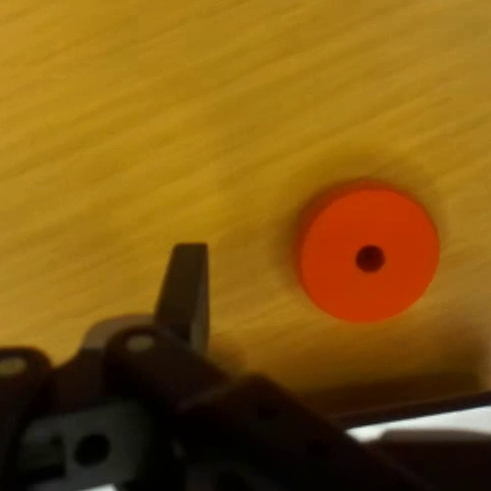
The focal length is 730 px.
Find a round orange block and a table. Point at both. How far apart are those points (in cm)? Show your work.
Round orange block: pixel (348, 253), depth ≈ 17.9 cm
Table: pixel (27, 107), depth ≈ 17.3 cm
Difference in the image plane ≈ 8.5 cm
Depth difference = 17.9 - 17.3 = 0.6 cm
Total distance = √(difference in the image plane² + depth difference²) = √(8.5² + 0.6²) = 8.5 cm
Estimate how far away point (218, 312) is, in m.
0.190
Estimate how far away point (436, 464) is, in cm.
9.0
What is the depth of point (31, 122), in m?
0.174
